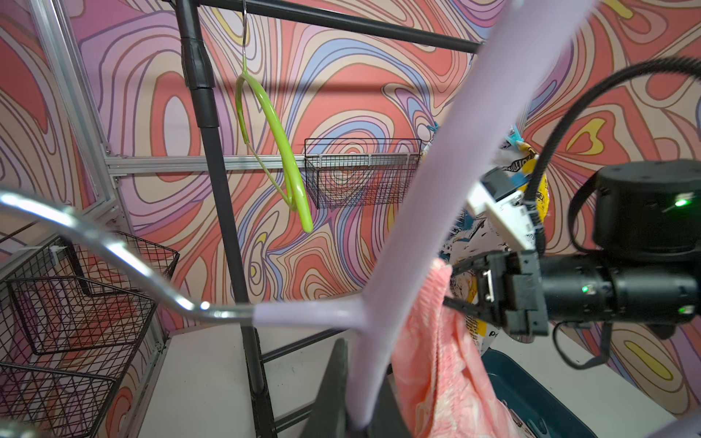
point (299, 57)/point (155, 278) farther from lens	point (299, 57)
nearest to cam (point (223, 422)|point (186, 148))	point (223, 422)
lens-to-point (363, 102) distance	702 mm
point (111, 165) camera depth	523 mm
